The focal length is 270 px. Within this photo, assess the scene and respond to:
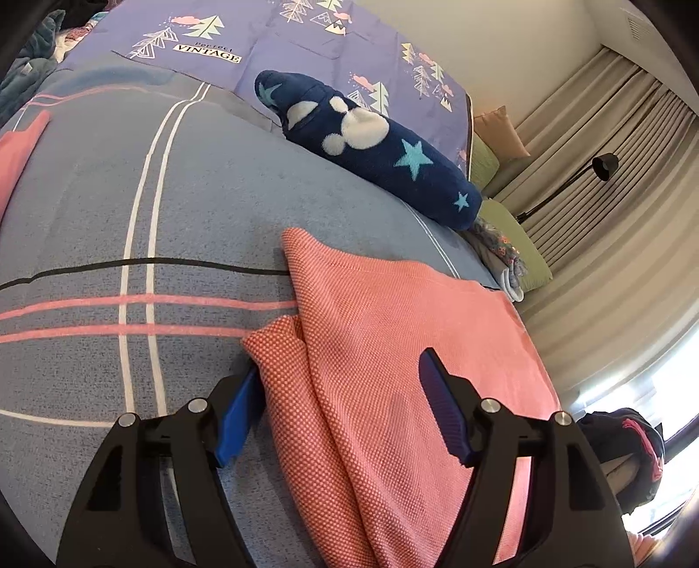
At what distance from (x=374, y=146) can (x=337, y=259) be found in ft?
0.703

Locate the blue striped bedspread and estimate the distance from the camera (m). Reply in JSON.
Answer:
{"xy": [131, 219], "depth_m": 0.106}

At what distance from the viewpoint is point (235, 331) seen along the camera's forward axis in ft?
0.350

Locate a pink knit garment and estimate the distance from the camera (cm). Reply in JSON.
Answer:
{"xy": [393, 341], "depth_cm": 14.6}

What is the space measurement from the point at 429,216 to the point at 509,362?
234 millimetres

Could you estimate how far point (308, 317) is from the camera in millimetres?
118

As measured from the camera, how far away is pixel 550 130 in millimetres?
1073

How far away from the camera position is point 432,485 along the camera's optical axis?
99 millimetres

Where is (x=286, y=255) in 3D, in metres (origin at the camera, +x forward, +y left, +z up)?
(0.144, 0.032, 0.015)

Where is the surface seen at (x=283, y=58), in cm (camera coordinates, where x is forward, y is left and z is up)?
(49.5, 16.0, 57.7)

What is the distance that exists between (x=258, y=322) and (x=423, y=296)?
128mm

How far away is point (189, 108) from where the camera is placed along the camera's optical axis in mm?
203

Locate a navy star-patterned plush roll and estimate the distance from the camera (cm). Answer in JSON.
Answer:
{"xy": [371, 149], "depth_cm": 30.4}

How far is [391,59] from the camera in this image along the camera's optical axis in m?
0.739

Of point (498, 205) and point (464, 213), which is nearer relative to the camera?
point (464, 213)

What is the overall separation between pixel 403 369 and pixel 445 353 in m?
0.055

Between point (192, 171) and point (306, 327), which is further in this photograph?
point (192, 171)

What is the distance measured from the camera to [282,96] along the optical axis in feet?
0.853

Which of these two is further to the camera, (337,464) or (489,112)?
(489,112)

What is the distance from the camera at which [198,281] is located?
109 millimetres
